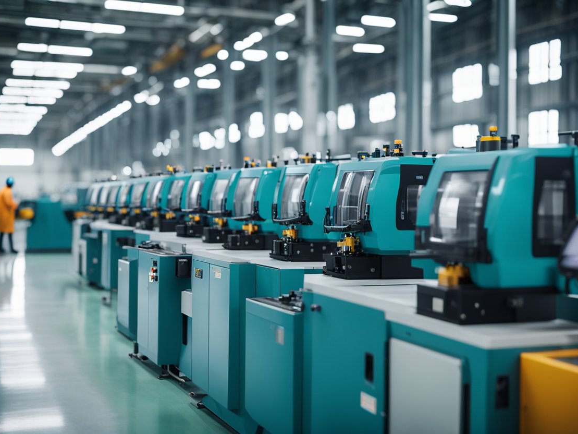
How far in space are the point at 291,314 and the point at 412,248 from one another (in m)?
0.66

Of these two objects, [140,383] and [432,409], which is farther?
[140,383]

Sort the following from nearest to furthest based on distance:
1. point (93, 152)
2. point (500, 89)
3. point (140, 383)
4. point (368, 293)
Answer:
point (368, 293)
point (140, 383)
point (500, 89)
point (93, 152)

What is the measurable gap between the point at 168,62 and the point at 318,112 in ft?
17.9

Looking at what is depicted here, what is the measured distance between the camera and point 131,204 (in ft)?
26.6

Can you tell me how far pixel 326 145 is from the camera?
8.50 m

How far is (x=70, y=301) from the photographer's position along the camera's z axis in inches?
301

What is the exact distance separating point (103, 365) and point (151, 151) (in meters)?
15.5

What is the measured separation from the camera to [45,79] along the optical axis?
50.8ft

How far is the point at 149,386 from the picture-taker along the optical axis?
431 centimetres

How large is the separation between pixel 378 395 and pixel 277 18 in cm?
823

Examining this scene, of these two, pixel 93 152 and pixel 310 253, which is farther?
pixel 93 152

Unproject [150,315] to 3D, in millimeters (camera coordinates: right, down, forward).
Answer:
(-993, 708, 4603)

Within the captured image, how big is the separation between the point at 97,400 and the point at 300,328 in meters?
1.82

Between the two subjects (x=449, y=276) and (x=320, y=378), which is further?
(x=320, y=378)

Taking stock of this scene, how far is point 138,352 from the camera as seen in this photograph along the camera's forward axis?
5122mm

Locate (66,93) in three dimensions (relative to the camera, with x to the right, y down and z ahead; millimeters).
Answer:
(-6460, -3586, 18680)

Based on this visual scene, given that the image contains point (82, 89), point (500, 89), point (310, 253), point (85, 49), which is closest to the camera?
point (310, 253)

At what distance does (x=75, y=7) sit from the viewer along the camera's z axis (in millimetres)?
9957

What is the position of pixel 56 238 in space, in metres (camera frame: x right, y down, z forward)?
(-4.91, 0.46, 13.52)

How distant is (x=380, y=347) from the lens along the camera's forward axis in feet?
7.24

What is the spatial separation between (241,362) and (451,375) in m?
1.78

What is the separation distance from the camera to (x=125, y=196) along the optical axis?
28.4 ft
